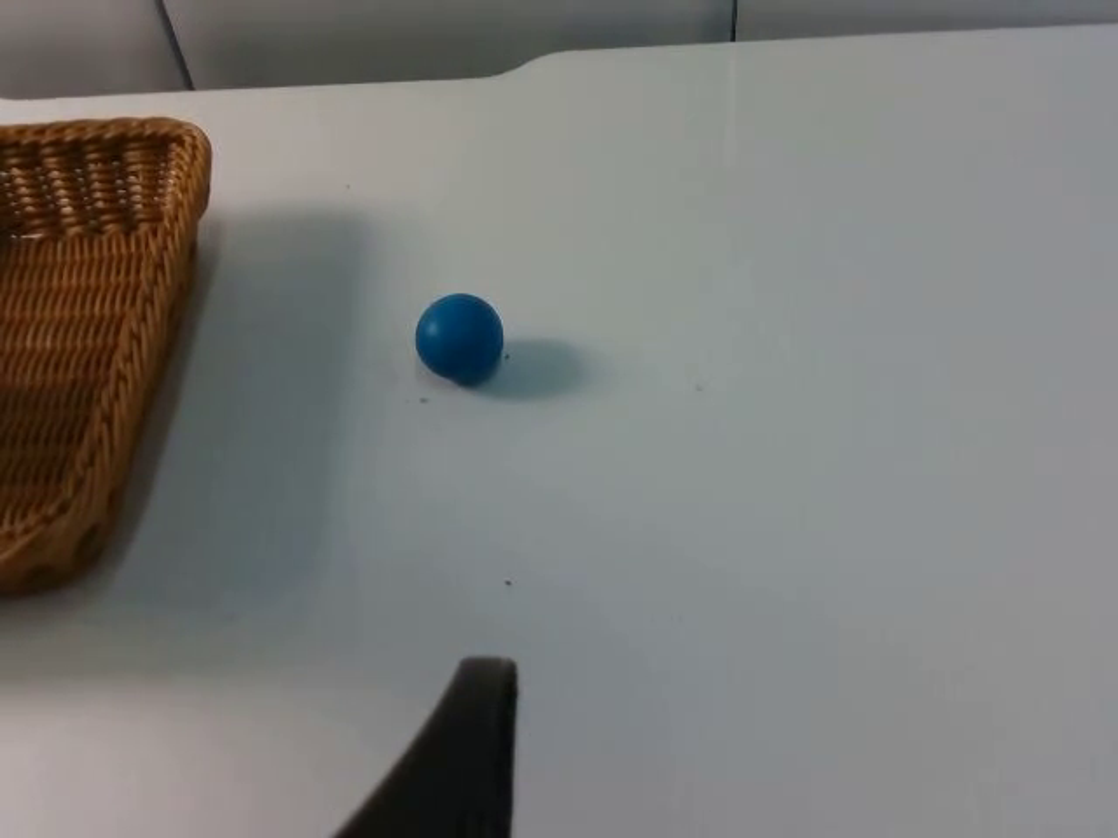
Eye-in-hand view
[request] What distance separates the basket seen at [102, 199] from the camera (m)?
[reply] 0.615 meters
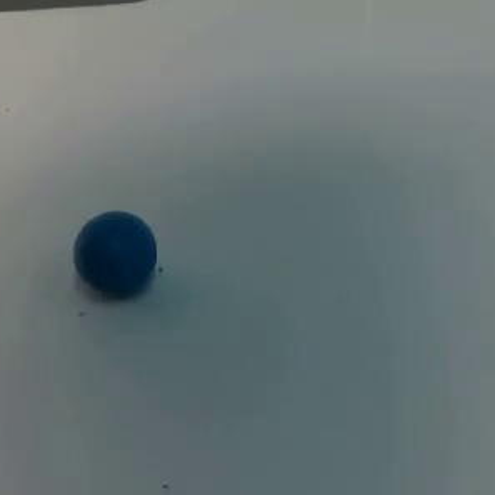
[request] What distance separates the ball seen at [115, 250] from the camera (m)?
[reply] 0.508 meters
